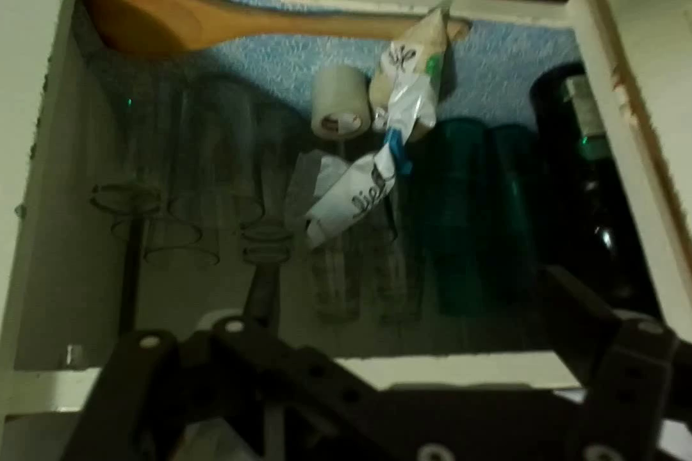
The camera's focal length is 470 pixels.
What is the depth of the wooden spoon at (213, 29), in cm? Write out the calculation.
Physical span: about 25.8 cm
Edge pixels: (97, 29), (406, 29)
Apparent span = 406 - 97 = 309 px
Depth = focal length * physical span / apparent span = 470 * 25.8 / 309 = 39.2 cm
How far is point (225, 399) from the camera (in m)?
0.12
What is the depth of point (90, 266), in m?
0.42
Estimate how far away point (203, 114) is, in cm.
48.1
